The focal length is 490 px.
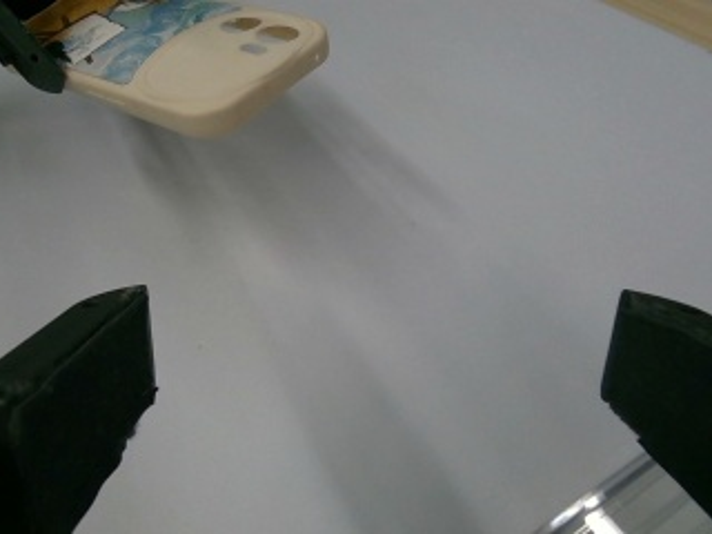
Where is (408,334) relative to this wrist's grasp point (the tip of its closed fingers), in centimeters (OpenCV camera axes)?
(2.2, 2.5, 11.4)

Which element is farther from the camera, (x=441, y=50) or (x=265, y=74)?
(x=441, y=50)

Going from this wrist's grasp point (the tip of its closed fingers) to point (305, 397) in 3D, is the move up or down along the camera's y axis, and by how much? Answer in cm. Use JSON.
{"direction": "down", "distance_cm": 5.1}

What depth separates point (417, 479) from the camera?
19.1 cm

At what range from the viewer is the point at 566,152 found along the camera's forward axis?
28.5 cm

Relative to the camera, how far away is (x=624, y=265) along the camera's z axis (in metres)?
0.239

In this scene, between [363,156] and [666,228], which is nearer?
[666,228]

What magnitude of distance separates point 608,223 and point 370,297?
128mm

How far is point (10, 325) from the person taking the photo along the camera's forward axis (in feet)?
0.815

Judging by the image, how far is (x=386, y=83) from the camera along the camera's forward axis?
0.336m

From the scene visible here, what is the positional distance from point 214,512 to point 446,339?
122mm

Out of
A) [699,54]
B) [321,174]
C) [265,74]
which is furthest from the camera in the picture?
[699,54]

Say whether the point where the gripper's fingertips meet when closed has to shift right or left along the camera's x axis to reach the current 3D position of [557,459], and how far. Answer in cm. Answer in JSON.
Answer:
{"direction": "right", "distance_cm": 7.6}

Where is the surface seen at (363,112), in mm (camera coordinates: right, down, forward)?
(5, -102, 321)

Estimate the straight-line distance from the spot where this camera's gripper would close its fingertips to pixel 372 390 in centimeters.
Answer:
11.1

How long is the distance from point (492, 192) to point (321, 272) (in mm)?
105

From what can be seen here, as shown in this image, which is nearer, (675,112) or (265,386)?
(265,386)

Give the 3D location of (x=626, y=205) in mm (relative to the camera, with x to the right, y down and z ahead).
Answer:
(141, -32, 260)

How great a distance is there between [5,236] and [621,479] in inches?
13.65

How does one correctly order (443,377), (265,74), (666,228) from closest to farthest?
(265,74)
(443,377)
(666,228)

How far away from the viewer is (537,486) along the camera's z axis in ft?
0.613

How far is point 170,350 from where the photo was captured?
0.232m

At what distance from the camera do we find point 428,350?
0.728 ft

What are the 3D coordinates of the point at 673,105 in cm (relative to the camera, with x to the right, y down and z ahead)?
(18.9, -9.7, 29.8)

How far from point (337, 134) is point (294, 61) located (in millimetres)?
119

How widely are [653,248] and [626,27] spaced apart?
19.3cm

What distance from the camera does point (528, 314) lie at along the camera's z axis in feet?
0.749
